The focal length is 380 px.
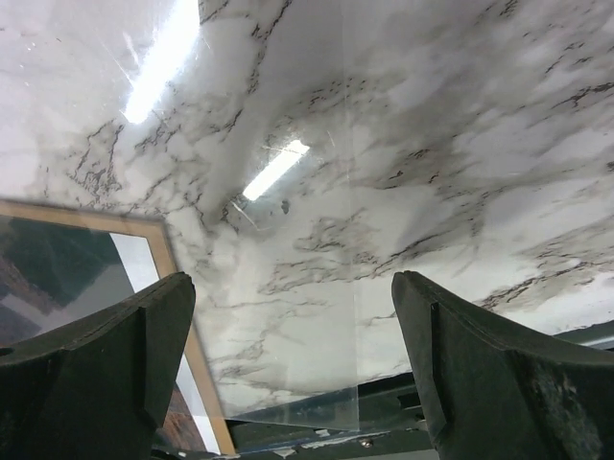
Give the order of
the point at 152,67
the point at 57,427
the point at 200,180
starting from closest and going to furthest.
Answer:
the point at 57,427 < the point at 152,67 < the point at 200,180

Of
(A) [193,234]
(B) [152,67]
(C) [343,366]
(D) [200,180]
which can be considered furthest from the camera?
(C) [343,366]

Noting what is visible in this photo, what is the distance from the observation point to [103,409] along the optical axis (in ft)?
0.275

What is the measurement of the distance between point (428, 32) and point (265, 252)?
104mm

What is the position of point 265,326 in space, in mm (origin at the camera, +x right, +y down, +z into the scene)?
(-25, 53, 212)

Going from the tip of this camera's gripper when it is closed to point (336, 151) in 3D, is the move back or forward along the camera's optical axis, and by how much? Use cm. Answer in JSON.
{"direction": "back", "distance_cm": 2.7}

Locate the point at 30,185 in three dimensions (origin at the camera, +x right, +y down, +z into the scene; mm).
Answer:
(-112, -19, 150)

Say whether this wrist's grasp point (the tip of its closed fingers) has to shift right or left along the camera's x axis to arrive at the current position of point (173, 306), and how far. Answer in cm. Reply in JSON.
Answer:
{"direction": "left", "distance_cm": 4.0}

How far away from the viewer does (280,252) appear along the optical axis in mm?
163

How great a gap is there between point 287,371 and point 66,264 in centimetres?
14.8

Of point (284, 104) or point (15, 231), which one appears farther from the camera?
point (15, 231)

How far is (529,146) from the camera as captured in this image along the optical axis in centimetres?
11.2

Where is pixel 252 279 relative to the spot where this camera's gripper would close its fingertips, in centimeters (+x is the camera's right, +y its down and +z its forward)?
(-2.1, 0.3, 3.1)

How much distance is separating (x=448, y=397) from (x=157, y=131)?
4.66 inches

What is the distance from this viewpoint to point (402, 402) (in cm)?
26.9

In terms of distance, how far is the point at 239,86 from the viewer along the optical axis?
0.109 meters

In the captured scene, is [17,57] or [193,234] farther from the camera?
[193,234]

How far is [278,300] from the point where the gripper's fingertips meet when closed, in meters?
0.046

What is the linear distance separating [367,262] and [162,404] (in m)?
0.093

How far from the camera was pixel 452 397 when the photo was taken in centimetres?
9.6

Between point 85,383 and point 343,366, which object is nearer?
point 85,383

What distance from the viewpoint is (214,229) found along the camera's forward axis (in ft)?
0.513

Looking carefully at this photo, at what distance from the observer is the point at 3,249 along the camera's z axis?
0.592 feet

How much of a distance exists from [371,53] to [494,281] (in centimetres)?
11.2

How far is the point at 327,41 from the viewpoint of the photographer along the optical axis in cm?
9.7

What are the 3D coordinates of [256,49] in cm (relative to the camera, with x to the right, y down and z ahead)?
(-1.4, -4.9, 10.1)
